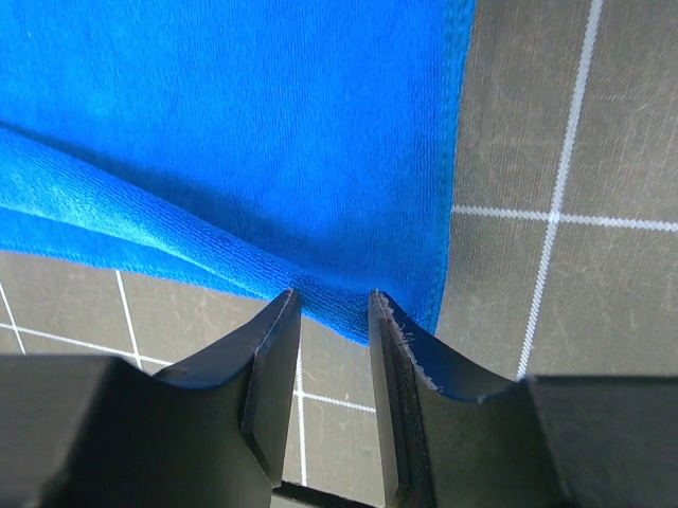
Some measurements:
Input: Has the surface at (423, 310) got more than 3 inches of space between it and the camera?
Output: Yes.
Input: Where along the depth axis is the surface at (191, 237), counting from the camera? A rough figure will do. Don't use digits.
Output: Seven inches.
Input: 10 inches — is the surface at (247, 69) closer than that to the camera?
Output: Yes.
Input: Is distance camera to the surface at (181, 56) smaller than 3 inches?
Output: No.
Input: Report the depth value at the surface at (278, 66). A rough figure will do. Don't use digits.
Output: Six inches.
Input: Looking at this photo, what's the depth of the surface at (166, 212)? A rough figure will do. Don't use digits.
Output: Seven inches.
Input: Find the distance between the surface at (629, 360) and the camera. A rough figure will do. Don't use digits.
Output: Six inches.
